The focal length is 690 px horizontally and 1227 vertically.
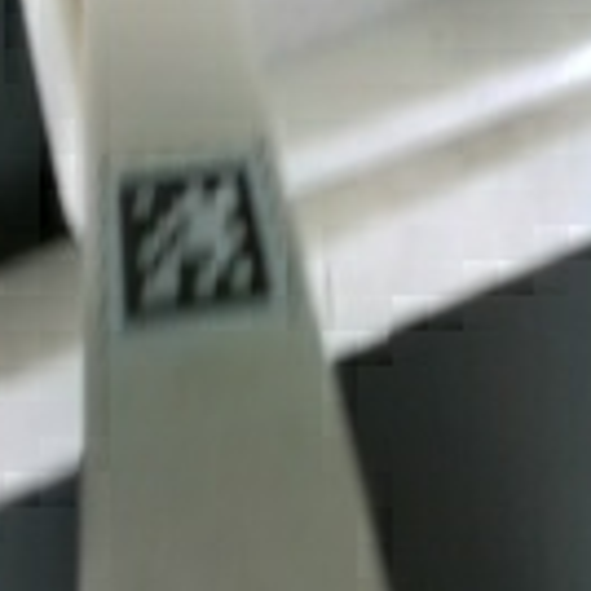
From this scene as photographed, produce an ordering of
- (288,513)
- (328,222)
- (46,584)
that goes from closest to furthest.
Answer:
(288,513) < (328,222) < (46,584)

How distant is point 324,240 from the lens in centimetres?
17.8

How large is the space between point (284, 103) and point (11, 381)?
8.2 centimetres

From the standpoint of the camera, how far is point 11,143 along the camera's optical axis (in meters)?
0.18

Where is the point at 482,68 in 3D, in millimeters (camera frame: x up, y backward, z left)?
(33, -187, -48)

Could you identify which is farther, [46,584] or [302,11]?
[46,584]

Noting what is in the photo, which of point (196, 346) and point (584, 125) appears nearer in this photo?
point (196, 346)

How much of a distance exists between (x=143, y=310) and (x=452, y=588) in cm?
22.2

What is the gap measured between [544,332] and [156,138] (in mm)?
173

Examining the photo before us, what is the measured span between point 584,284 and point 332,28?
10.5 centimetres

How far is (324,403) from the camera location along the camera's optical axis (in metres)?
0.08

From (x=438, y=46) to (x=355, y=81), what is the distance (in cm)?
2.3

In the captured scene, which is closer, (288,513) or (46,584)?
(288,513)

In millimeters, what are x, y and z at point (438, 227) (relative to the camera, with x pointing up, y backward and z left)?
(10, -183, -36)

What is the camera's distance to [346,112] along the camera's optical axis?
0.18 meters

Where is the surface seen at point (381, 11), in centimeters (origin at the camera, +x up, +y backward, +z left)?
(4.2, -18.8, -2.2)

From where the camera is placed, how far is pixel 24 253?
194 millimetres

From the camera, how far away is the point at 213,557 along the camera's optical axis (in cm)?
7.0

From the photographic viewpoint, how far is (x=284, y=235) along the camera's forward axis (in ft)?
0.32

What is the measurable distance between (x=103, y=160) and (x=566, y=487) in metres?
0.22

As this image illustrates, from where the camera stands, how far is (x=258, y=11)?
0.596 feet

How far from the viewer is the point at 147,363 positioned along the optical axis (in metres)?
0.08

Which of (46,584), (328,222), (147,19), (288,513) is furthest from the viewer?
(46,584)
